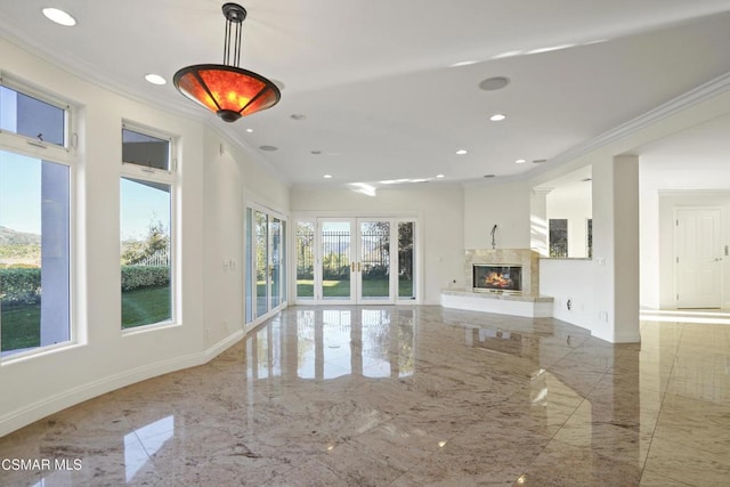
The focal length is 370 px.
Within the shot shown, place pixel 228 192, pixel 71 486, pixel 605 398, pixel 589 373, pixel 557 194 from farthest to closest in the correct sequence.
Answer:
pixel 557 194 → pixel 228 192 → pixel 589 373 → pixel 605 398 → pixel 71 486

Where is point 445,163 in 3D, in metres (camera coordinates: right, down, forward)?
(1.42, -1.41, 6.60)

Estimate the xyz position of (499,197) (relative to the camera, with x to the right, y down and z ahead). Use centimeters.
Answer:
(289, -99, 806)

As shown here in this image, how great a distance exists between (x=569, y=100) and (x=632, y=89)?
1.76 feet

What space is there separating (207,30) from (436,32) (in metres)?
1.62

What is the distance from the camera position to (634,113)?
14.0 ft

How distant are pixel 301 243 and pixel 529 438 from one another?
688 centimetres

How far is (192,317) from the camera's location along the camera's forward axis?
4172 millimetres

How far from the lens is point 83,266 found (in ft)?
10.6

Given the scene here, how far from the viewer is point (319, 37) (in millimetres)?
2713

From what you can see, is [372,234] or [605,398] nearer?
[605,398]

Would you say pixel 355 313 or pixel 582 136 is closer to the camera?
pixel 582 136

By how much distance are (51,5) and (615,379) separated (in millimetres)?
5483

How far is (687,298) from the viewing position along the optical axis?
321 inches

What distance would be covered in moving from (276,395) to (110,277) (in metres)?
1.88

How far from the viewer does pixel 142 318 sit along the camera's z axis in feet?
12.5

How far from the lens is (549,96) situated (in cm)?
376

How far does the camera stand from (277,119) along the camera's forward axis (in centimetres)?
441

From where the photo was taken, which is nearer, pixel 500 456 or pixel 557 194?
pixel 500 456

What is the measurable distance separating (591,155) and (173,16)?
5.58m

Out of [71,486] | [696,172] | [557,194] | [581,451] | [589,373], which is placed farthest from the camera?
[557,194]

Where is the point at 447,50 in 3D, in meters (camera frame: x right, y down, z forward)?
(0.64, -1.50, 2.90)

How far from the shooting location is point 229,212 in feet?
16.5
